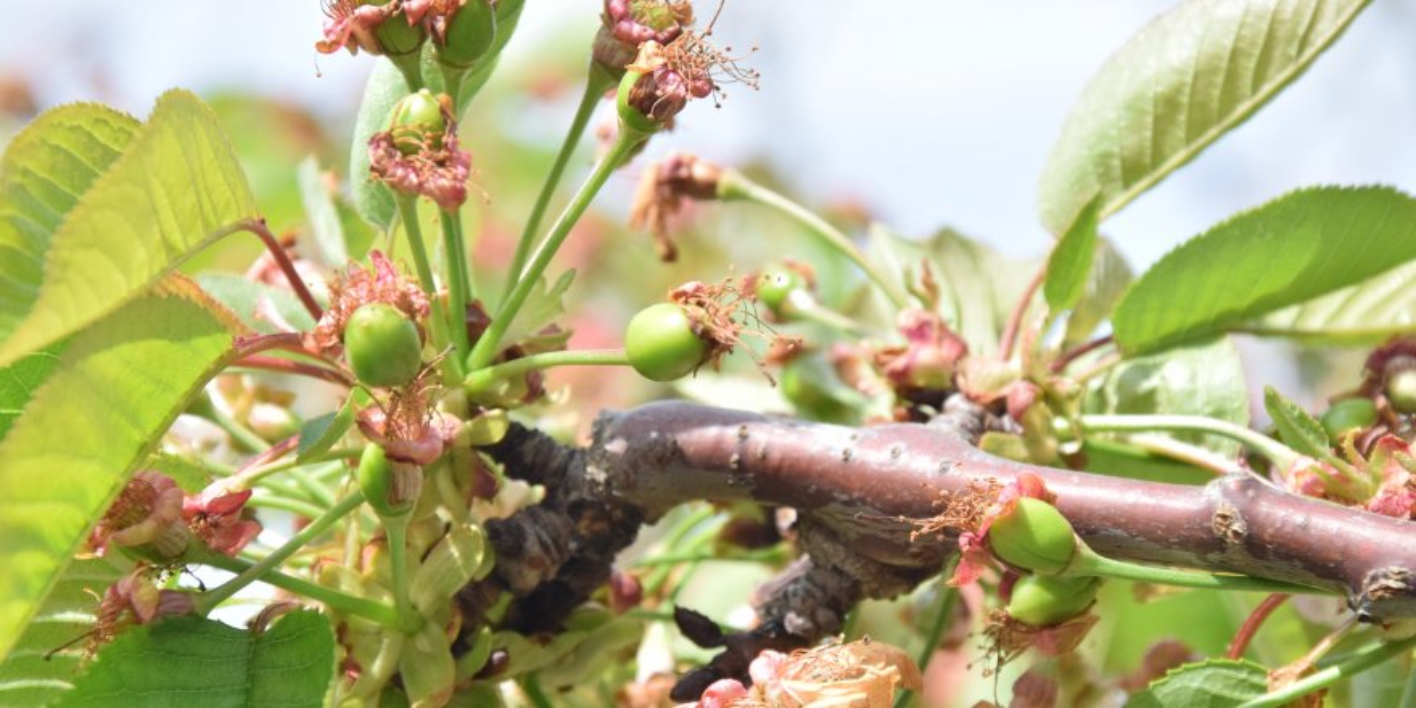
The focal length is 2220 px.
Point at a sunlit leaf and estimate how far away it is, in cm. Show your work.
Position in the image: (1178, 388)
Edge pixels: (1088, 391), (1247, 390)
Apparent span = √((1247 - 1088)² + (391 - 390)²) = 159 px
Real span ≈ 1.9 cm
Depth = focal length × real span / apparent span = 2220 × 1.9 / 159 = 26.5 cm
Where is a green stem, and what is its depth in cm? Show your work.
Position in the image: (1173, 576)
Edge pixels: (1070, 563), (1328, 592)
Apparent span = √((1328 - 1070)² + (592 - 563)²) = 260 px
Real span ≈ 2.5 cm
Depth = focal length × real span / apparent span = 2220 × 2.5 / 260 = 21.3 cm
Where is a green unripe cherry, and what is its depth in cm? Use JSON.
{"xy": [1033, 536], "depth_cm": 21.7}
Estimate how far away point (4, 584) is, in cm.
18.9
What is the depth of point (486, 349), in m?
0.238
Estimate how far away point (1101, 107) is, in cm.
29.4
